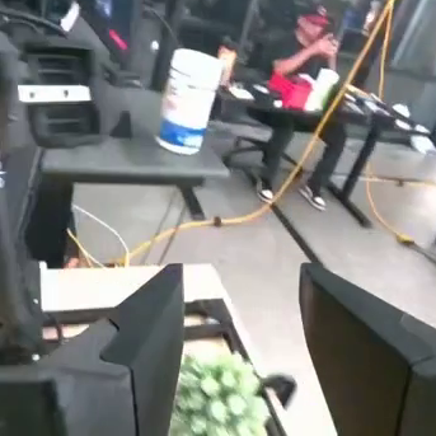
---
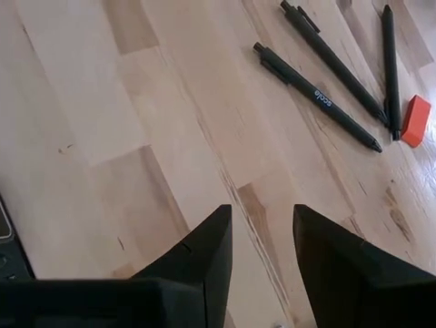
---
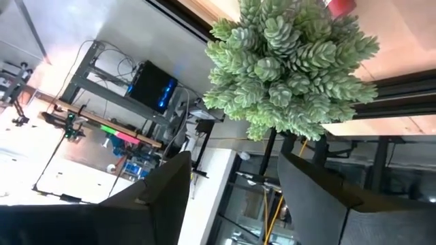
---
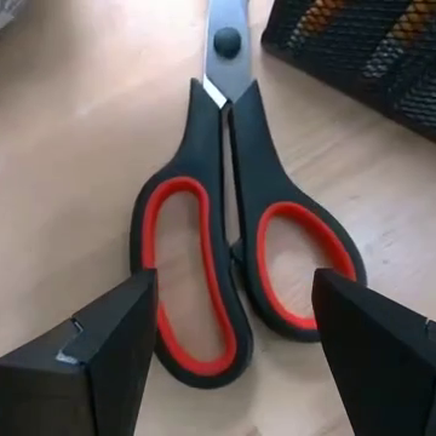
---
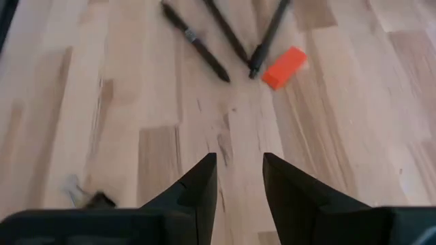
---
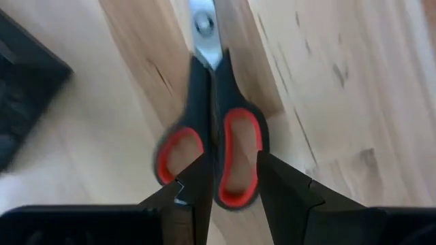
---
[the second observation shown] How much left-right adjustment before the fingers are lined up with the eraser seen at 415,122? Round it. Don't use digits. right by sixteen centimetres
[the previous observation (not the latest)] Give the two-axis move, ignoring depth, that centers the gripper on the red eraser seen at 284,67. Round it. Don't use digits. right by five centimetres / up by three centimetres
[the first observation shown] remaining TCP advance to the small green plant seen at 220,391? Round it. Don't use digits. twenty-eight centimetres
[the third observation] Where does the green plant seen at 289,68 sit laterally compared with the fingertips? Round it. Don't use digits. right by four centimetres
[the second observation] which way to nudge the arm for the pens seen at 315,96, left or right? right
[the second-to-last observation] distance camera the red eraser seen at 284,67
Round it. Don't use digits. twenty-two centimetres
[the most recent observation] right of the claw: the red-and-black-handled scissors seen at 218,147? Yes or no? no
